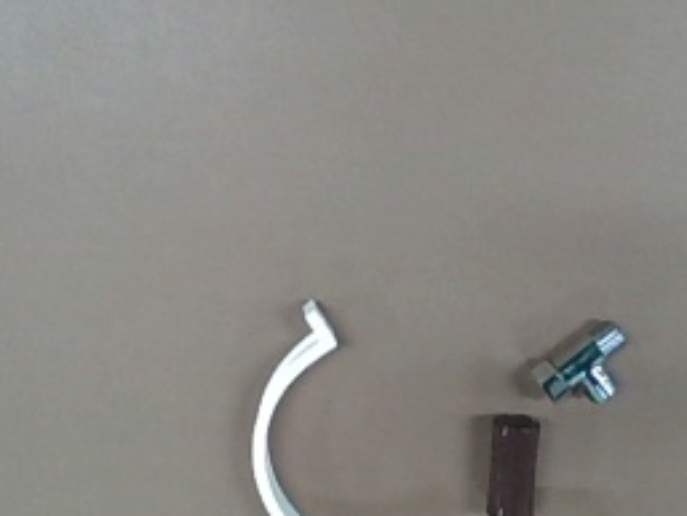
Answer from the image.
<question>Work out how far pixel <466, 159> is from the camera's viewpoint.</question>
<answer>It's roughly 0.619 m from the lens.</answer>
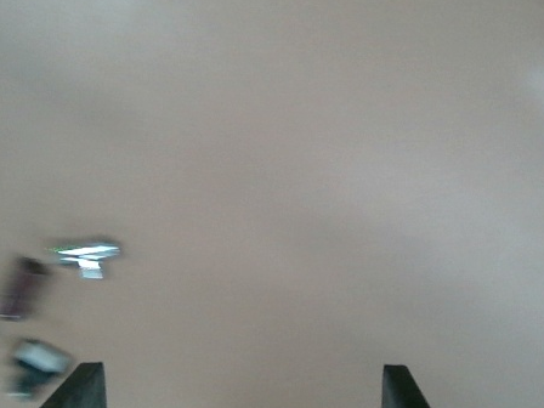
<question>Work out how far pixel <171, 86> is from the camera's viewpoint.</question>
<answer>It's roughly 0.465 m from the lens.</answer>
